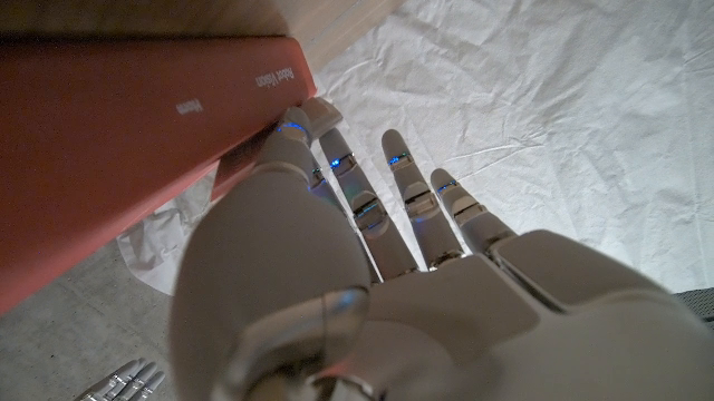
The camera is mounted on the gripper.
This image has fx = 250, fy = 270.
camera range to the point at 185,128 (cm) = 8.9
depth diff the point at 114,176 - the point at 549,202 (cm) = -48.3
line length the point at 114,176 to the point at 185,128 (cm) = 2.9
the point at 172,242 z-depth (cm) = 78.5
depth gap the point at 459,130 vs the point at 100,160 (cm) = 44.9
